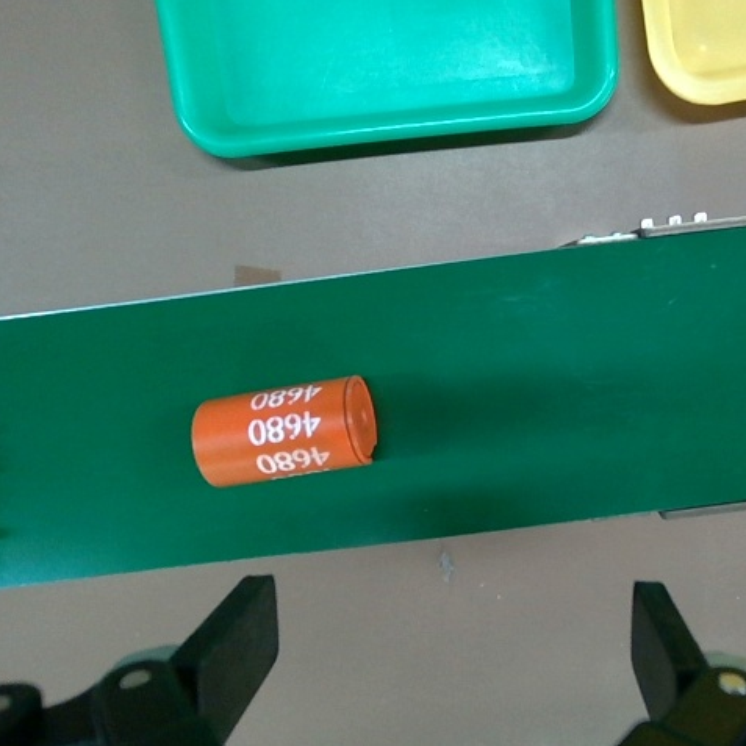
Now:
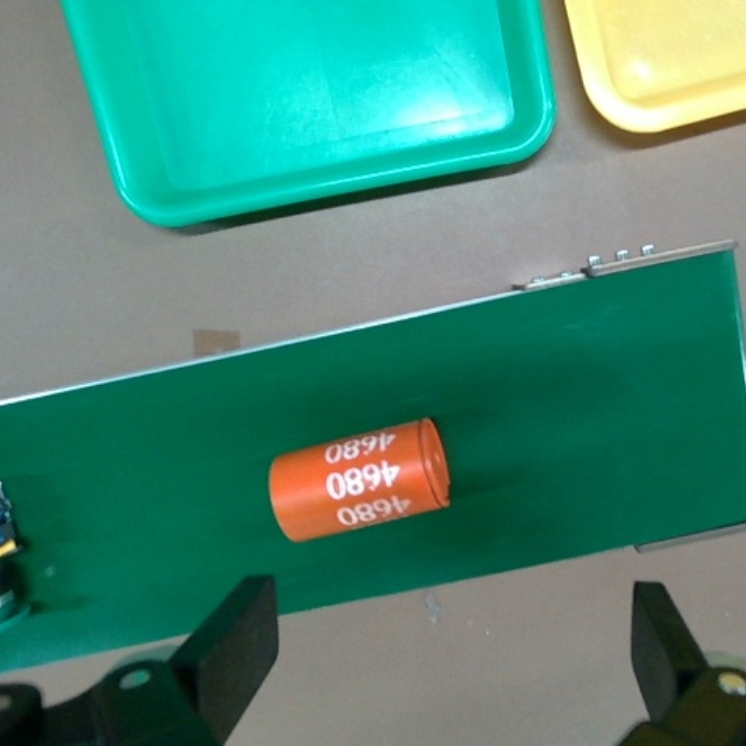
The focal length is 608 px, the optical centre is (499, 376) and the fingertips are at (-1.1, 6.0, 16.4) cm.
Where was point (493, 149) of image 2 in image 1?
[550, 108]
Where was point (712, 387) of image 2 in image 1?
out of view
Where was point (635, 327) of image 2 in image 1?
[680, 291]
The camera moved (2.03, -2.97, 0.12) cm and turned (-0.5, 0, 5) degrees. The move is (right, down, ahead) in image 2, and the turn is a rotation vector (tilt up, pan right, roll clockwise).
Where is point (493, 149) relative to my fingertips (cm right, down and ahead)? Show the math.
In image 1: (550, 108)
Lens distortion: small
Without the rotation = (550, 108) rotated by (0.5, 0, -5) degrees = (526, 98)
Disparity in y = 98 - 149 = -51 px
Pixels from centre = 98 - 376 = -278 px
Depth = (focal length · move down - pixels from centre · move ahead) / disparity = (608 · (-2.97) - (-278) · 0.12) / (-51) = (-1805.76 - (-33.36)) / (-51) = -1772.4 / (-51) = 34.8 cm
Right of the camera = (x - centre x) · depth / focal length = (493 - 499) · 34.8 / 608 = -0.3 cm
Down from the camera = (y - centre y) · depth / focal length = (149 - 376) · 34.8 / 608 = -13.0 cm
From the fingertips = (right, down, depth) - fingertips = (-0.3, -13.0, 34.8) - (-1.1, 6.0, 16.4) = (0.8, -19.0, 18.4) cm
Between the fingers? no
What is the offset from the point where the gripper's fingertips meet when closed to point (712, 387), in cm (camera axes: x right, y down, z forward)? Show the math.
In image 1: out of view, so can't triangulate
Depth ≈ 32.4 cm
Right of the camera = (x - centre x) · depth / focal length = (712 - 499) · 32.4 / 608 = 11.4 cm
Down from the camera = (y - centre y) · depth / focal length = (387 - 376) · 32.4 / 608 = 0.6 cm
From the fingertips = (right, down, depth) - fingertips = (11.4, 0.6, 32.4) - (-1.1, 6.0, 16.4) = (12.5, -5.4, 16.0) cm
Between the fingers? no
